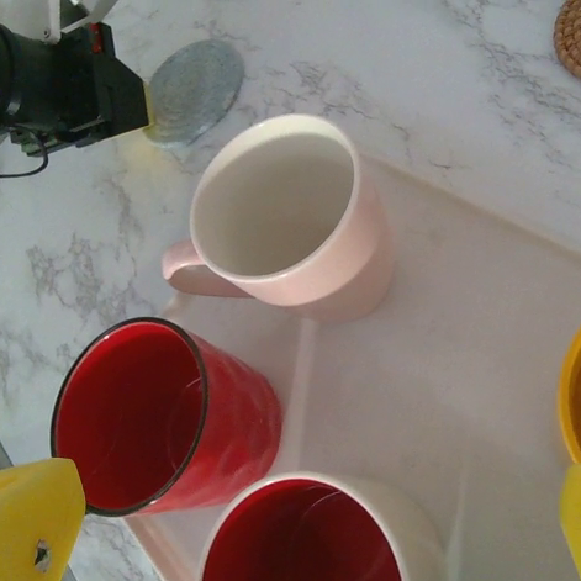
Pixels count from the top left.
Prompt: Reading this photo right to left, which comes first, the red cup at [159, 412] or the pink cup at [283, 221]?
Response: the pink cup

Prompt: If a reach ended at the pink cup at [283, 221] instead of the red cup at [159, 412], which way must the arm go to fix it, right or left?
Response: left

Prompt: In OpenGL-style texture coordinates with v = 0 at the bottom of the image, which has the greater v, the red cup at [159, 412] or the pink cup at [283, 221]?
Response: the pink cup

Prompt: Which of the red cup at [159, 412] or the pink cup at [283, 221] leaves more empty space between itself and the bottom of the image?
Response: the pink cup

